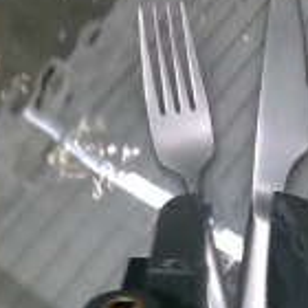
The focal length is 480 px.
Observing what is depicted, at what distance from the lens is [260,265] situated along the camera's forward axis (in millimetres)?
154

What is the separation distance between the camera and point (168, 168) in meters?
0.177

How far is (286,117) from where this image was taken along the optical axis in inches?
7.15

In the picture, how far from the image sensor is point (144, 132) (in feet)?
0.612

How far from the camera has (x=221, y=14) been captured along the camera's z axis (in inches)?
8.34

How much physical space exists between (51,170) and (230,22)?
9.8 cm

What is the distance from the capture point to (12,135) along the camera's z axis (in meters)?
0.180

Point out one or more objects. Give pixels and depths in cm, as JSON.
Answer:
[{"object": "steel knife", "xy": [282, 86], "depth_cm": 18.9}, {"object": "steel fork", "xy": [175, 97], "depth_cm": 19.2}]

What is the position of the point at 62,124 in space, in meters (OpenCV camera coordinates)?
(-0.034, -0.011, 0.187)

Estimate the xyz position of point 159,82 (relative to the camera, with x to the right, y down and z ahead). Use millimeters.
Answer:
(3, -28, 197)

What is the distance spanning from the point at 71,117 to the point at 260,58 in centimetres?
8.1

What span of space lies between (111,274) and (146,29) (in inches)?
3.88

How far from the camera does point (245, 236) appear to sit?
16.4cm

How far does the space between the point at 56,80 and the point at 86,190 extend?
40 mm

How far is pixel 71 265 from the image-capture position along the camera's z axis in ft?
0.540
